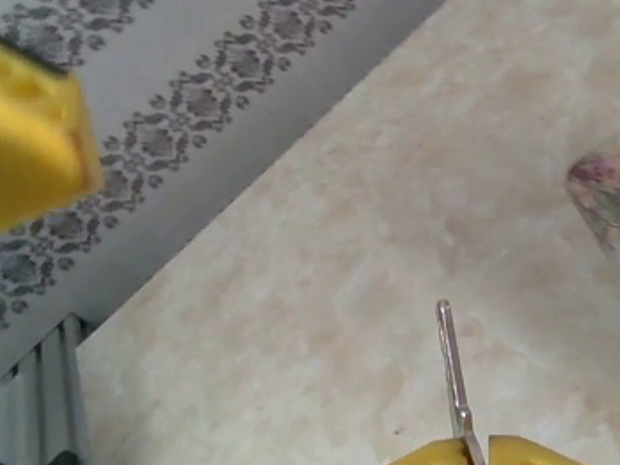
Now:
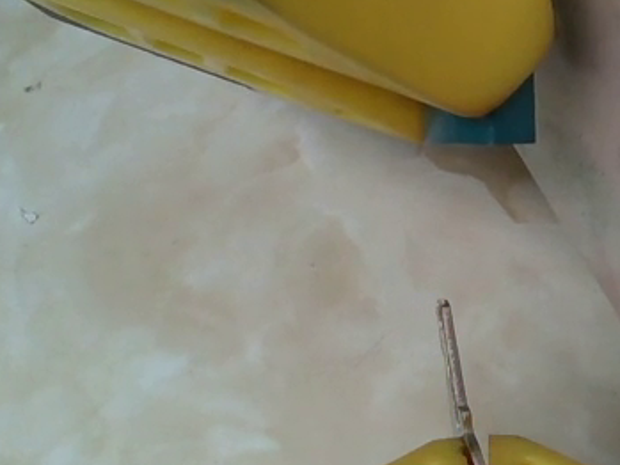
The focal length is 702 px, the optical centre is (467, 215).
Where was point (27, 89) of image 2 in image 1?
[396, 432]
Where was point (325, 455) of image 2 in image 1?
out of view
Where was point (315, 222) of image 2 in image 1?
out of view
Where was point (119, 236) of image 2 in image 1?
out of view
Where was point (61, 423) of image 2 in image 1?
out of view
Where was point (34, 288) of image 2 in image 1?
out of view
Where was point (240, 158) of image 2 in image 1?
out of view
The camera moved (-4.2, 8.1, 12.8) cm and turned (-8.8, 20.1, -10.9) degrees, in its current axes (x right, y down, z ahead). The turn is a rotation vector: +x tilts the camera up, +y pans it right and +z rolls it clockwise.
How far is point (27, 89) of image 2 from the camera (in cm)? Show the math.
Same point in image 1: (396, 432)
Lens distortion: small
With the camera's turn undone = (396, 432) rotated by (8.8, -20.1, 10.9) degrees = (101, 292)
Parallax in y = 292 - 89 = 203 px
Pixels from centre = 292 - 215 = 77 px
Depth = (focal length × move down - pixels from centre × move ahead) / parallax = (702 × 8.1 - 77 × 12.8) / 203 = (5686.2 - 985.6) / 203 = 4700.6 / 203 = 23.2 cm
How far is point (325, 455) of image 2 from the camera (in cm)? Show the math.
Same point in image 1: out of view, so can't triangulate
Estimated depth ≈ 14.0 cm
